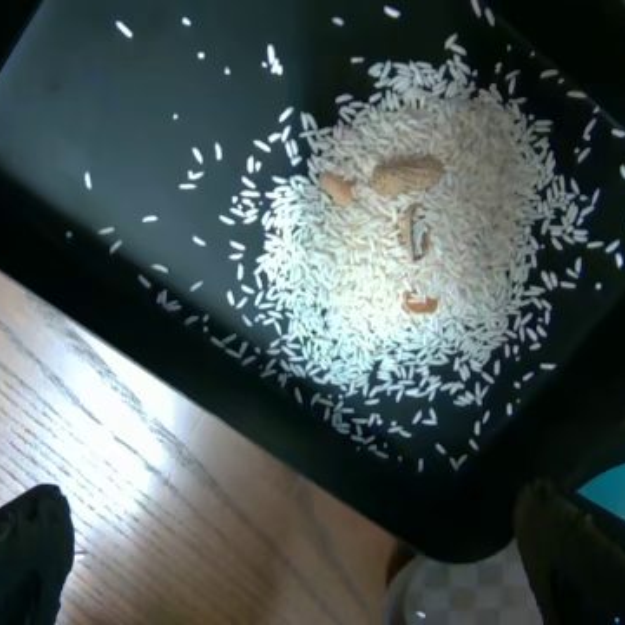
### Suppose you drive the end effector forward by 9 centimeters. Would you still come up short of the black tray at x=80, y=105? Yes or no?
yes

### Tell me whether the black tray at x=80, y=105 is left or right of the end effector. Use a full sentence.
In the photo, the black tray at x=80, y=105 is found to the left of the gripper.

